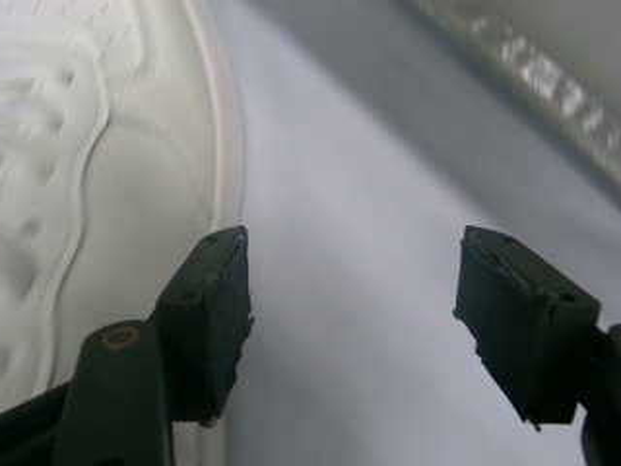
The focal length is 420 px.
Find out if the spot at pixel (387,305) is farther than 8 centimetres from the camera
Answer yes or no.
Yes.

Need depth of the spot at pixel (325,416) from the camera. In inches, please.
7.2 inches.

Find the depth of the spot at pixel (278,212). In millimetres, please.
188 millimetres.

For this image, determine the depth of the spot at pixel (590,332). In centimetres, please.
6.8 centimetres.

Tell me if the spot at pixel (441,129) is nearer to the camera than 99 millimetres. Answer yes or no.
No.

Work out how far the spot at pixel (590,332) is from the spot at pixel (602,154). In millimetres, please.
146 millimetres.

